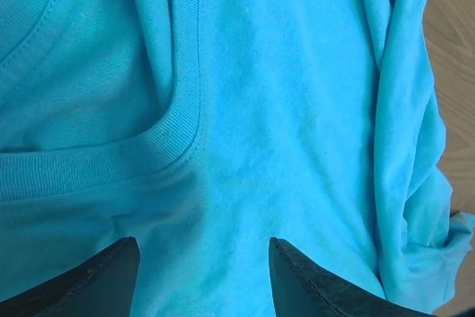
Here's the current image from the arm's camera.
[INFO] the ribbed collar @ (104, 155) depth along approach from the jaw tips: 1 inch
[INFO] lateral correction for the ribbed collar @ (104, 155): Left
